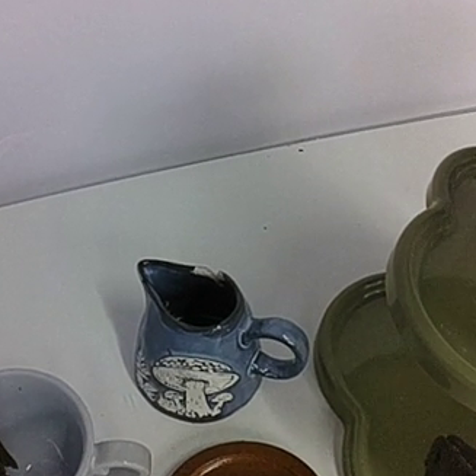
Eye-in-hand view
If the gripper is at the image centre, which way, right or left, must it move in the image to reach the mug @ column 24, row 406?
left
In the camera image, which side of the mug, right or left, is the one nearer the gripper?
right
